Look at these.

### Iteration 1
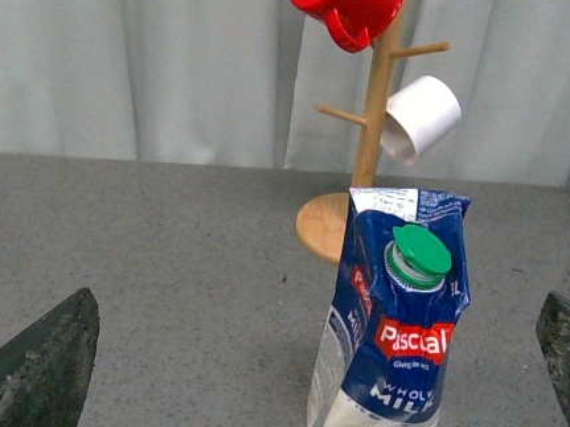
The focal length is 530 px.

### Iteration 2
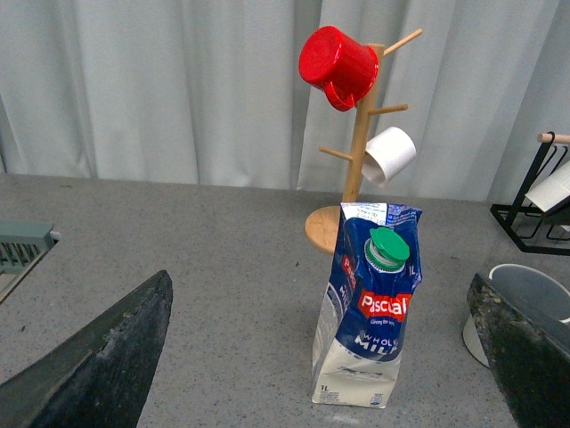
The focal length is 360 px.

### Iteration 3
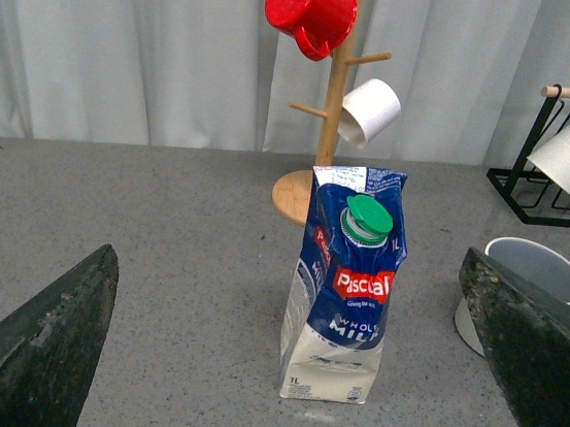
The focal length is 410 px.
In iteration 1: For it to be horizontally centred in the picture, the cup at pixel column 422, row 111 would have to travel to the left.
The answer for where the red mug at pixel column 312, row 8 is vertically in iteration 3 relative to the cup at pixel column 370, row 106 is up.
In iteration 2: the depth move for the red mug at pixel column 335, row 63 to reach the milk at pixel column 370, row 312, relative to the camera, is closer
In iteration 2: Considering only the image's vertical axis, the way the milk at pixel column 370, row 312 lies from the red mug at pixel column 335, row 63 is down.
